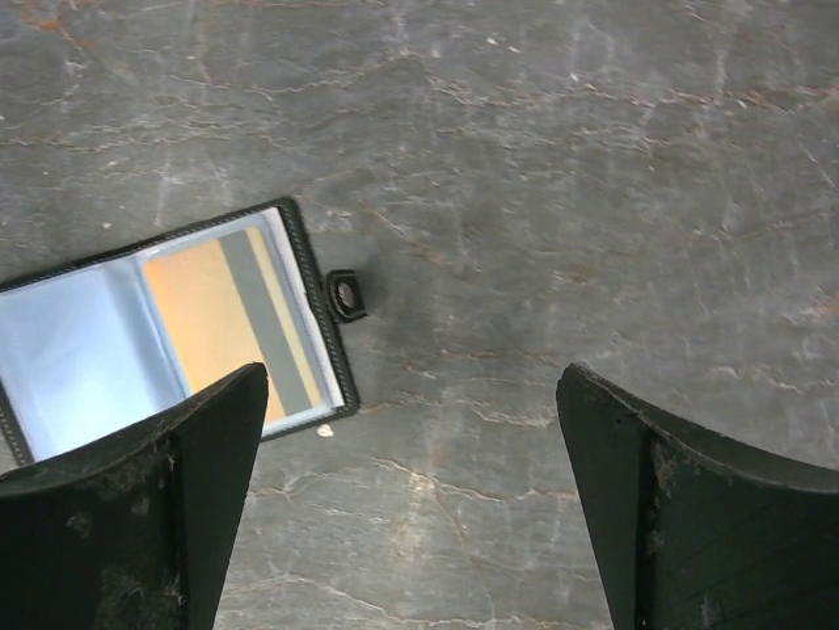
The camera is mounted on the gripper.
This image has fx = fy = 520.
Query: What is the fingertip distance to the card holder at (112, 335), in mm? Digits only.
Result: 153
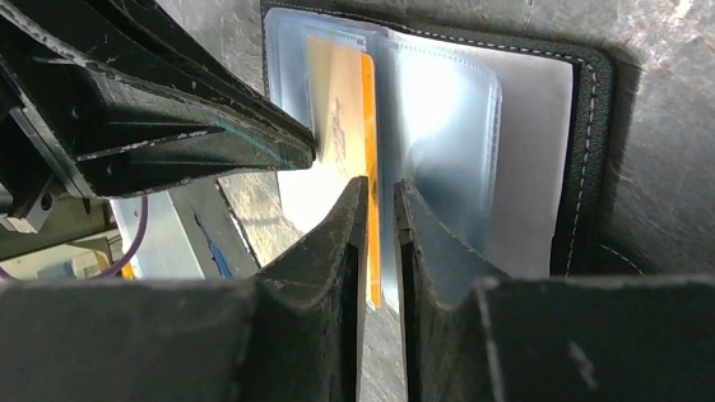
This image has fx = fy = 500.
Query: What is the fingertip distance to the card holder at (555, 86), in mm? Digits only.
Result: 63
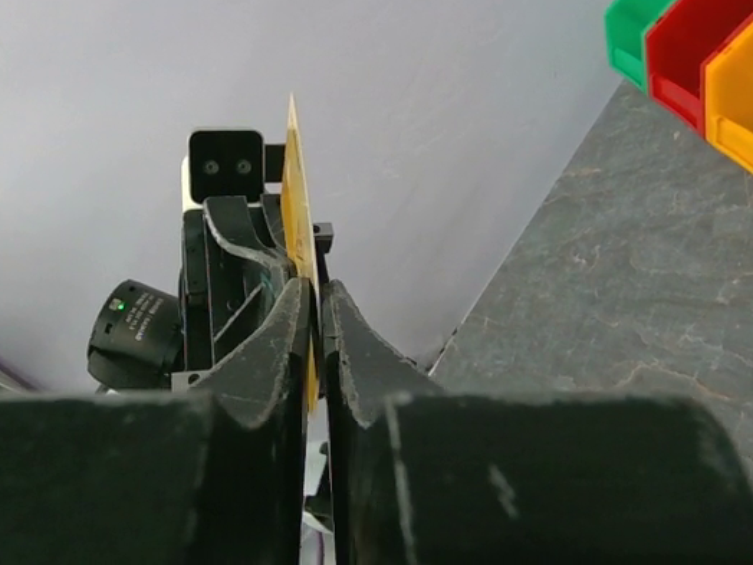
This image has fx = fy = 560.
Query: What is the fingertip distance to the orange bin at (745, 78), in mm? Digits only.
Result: 433
